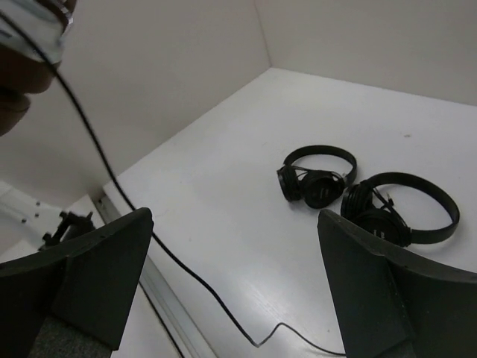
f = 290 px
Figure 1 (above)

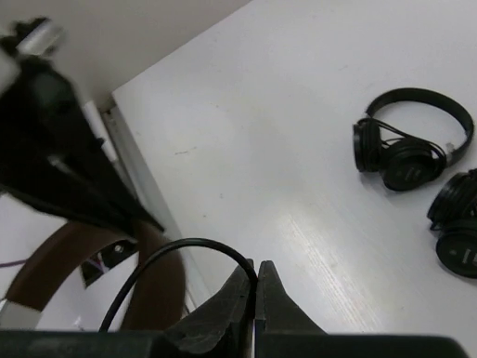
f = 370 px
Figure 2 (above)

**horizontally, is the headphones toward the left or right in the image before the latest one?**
right

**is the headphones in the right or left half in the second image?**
right

